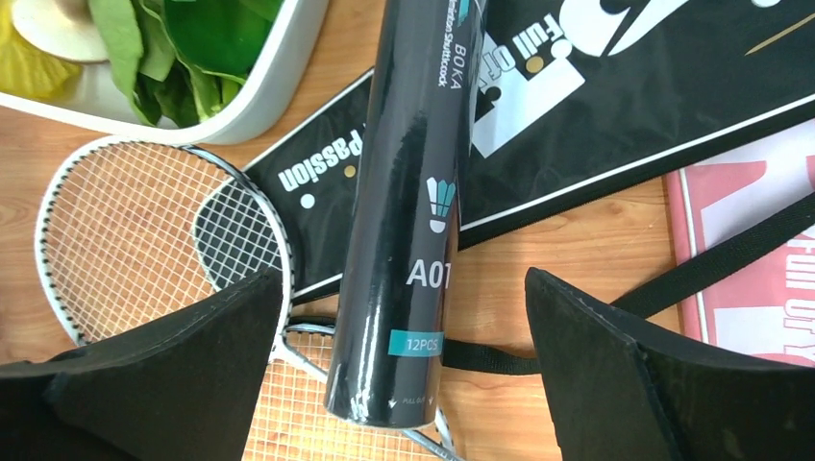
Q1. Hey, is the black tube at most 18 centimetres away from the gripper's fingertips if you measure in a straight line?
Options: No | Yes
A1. Yes

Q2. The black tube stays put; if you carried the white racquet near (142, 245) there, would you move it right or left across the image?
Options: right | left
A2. right

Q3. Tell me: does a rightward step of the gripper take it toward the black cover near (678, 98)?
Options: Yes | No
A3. Yes

